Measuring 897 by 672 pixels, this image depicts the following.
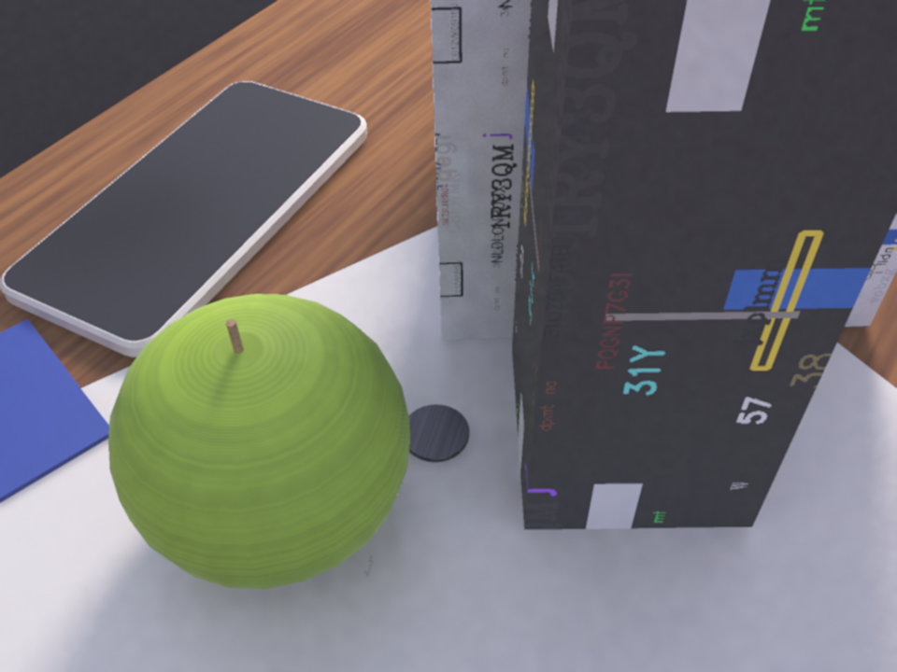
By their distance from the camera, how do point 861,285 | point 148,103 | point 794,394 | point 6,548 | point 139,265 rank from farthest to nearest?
point 148,103
point 139,265
point 6,548
point 794,394
point 861,285

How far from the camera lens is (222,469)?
0.22 metres

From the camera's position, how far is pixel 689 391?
22.7 centimetres

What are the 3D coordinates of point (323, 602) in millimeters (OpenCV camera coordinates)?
(-36, 77, 264)

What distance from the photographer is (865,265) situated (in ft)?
0.64

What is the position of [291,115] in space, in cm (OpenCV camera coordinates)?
(-7.0, -9.9, 41.0)

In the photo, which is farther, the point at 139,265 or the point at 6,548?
the point at 139,265

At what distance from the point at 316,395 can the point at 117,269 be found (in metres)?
0.16

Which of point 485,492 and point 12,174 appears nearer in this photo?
point 485,492

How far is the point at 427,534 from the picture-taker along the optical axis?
278mm

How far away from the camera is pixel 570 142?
171mm

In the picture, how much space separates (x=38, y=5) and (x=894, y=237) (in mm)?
583

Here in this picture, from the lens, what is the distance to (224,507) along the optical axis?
0.22 m

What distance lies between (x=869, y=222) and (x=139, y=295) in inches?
9.83

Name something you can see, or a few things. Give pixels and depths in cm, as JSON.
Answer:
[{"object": "coin", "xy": [437, 433], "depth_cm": 30.0}]

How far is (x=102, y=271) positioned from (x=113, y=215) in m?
0.03

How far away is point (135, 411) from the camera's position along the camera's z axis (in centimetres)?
22.7

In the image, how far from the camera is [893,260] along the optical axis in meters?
0.31
